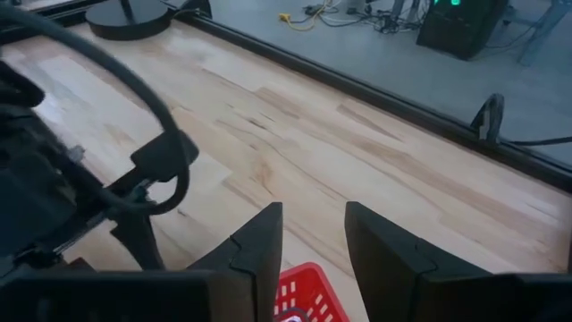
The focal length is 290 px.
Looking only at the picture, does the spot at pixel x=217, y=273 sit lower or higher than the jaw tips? In the picture, the spot at pixel x=217, y=273 appears lower than the jaw tips.
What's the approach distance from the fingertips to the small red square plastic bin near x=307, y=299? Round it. Roughly 7 cm ahead of the tips.
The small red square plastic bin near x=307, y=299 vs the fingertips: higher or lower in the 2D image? In the 2D image, the small red square plastic bin near x=307, y=299 appears lower than the fingertips.
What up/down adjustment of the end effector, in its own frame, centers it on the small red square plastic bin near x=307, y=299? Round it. It's 11 cm down.
